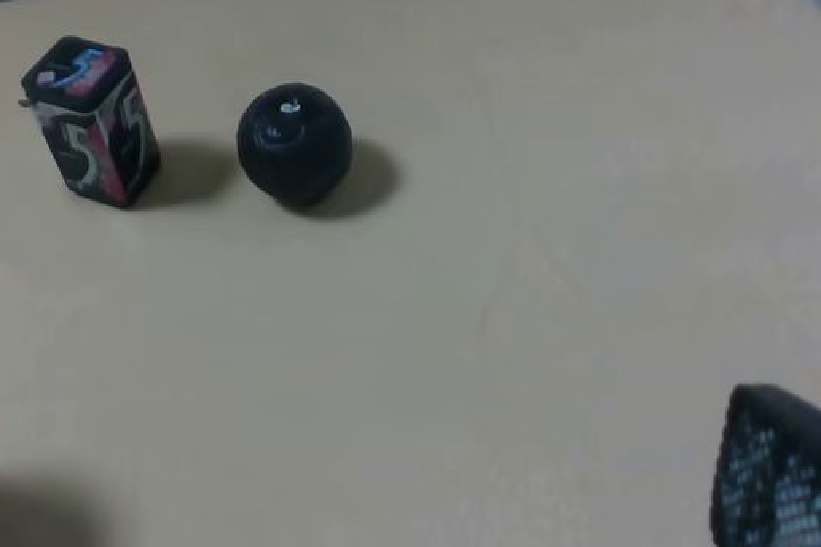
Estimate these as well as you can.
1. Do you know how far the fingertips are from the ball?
about 0.353m
